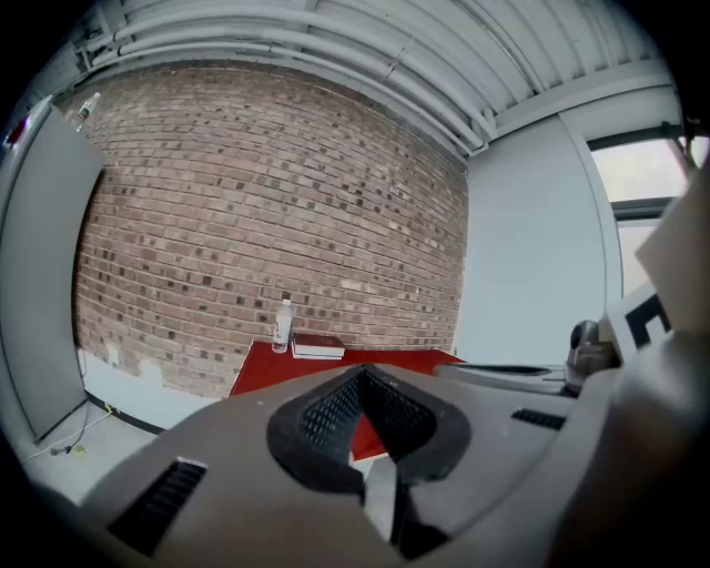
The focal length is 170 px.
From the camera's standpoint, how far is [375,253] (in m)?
0.943

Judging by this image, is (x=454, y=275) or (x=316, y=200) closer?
(x=316, y=200)

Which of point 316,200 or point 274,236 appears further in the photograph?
point 316,200

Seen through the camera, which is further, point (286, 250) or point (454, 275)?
point (454, 275)

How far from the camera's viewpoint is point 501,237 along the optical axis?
41.64 inches

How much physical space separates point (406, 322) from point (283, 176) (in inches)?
43.12

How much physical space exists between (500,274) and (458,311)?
44.9 cm

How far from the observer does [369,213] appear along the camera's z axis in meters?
0.922

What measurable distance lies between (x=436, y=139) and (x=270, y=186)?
4.932ft

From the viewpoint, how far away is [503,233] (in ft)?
3.448

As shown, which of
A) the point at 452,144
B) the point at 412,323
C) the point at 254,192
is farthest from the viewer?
the point at 452,144

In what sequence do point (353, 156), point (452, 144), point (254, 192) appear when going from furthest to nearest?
point (452, 144), point (353, 156), point (254, 192)

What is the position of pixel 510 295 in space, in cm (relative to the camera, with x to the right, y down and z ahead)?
(107.2, 8.3, 95.3)

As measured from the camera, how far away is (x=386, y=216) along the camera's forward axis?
0.968m

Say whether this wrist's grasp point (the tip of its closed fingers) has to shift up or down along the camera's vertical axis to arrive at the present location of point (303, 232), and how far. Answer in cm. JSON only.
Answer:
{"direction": "up", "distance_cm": 30.4}

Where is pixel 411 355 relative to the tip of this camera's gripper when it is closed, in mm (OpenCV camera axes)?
(305, 377, 834)

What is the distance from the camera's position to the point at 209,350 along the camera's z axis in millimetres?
608

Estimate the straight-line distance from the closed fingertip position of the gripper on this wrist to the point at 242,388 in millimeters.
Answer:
448

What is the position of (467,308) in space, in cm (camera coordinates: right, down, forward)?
(88.7, 20.5, 123.3)

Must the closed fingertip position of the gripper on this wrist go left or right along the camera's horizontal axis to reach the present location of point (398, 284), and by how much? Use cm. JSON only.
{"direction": "right", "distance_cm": 23.7}

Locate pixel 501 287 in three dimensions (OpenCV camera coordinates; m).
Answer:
(1.048, 0.029, 1.020)

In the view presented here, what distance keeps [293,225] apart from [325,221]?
163 millimetres

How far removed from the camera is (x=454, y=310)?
4.156 ft

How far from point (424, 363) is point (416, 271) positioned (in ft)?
1.869

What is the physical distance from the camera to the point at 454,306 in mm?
1265

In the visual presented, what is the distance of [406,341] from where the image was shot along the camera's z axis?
3.486 ft

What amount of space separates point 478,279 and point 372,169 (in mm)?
1142
